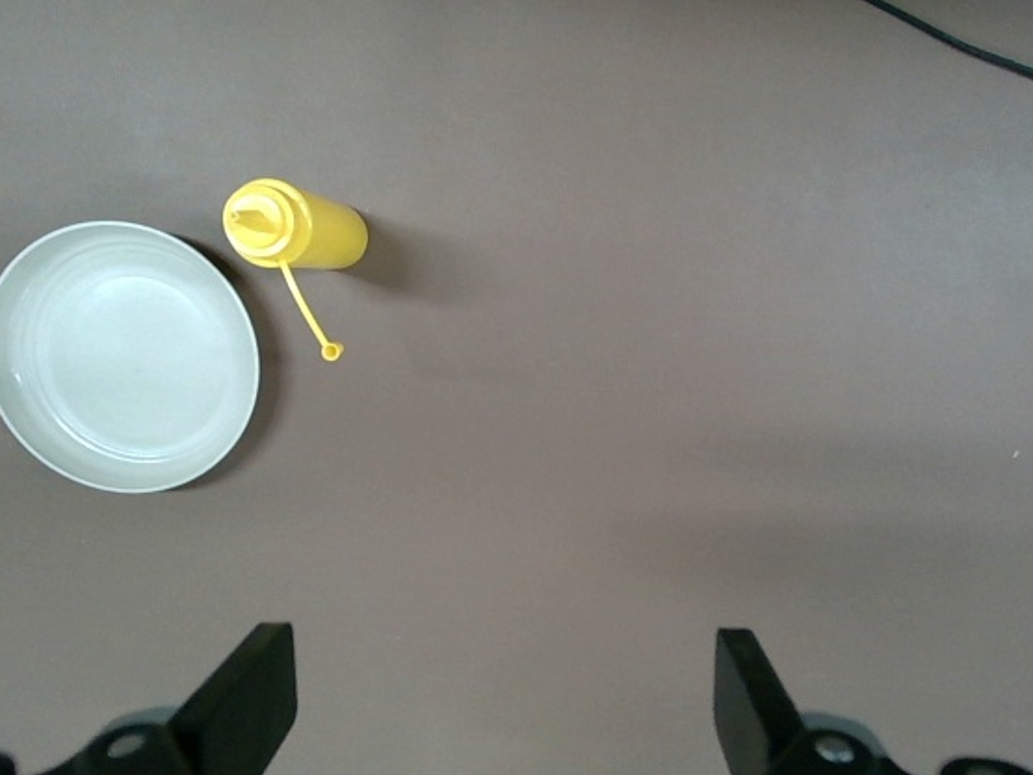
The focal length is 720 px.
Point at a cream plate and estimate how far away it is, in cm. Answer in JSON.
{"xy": [117, 346], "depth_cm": 53.4}
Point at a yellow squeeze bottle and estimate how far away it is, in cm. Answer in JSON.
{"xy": [279, 225], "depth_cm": 38.8}
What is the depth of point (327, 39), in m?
0.507
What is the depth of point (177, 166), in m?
0.520
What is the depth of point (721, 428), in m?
0.552
